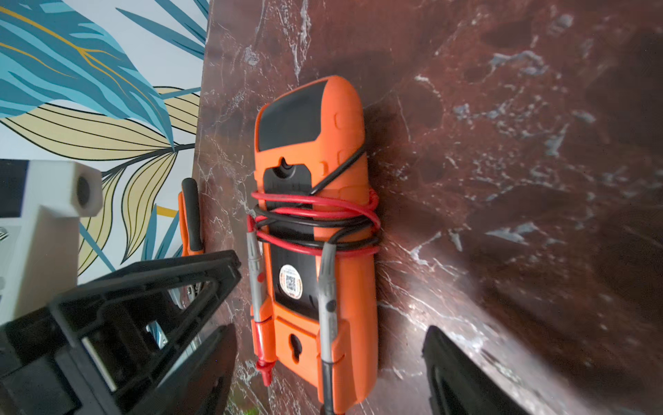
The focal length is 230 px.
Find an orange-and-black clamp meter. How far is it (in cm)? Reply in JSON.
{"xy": [316, 222], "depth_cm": 12.0}
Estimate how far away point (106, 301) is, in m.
0.12
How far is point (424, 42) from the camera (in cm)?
12.2
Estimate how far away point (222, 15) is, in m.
0.29
